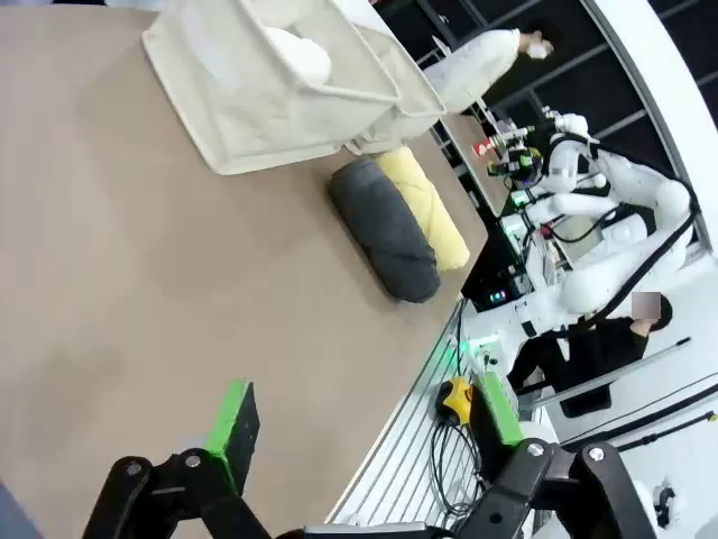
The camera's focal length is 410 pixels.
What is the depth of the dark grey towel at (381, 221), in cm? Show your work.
Actual size: about 20.4 cm
Endpoints: (346, 165), (428, 298)
Size in pixels = sqrt((428 - 346)^2 + (298 - 165)^2) = 156 px
Distance from the camera = focal length * actual size / size in pixels = 410 * 20.4 / 156 = 53.6 cm
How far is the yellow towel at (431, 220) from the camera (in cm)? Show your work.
Actual size: about 22.2 cm
Endpoints: (392, 151), (459, 268)
Size in pixels = sqrt((459 - 392)^2 + (268 - 151)^2) = 135 px
Distance from the camera = focal length * actual size / size in pixels = 410 * 22.2 / 135 = 67.4 cm
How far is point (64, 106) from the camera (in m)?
0.265
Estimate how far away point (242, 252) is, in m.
0.377
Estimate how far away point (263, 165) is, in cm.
44.5
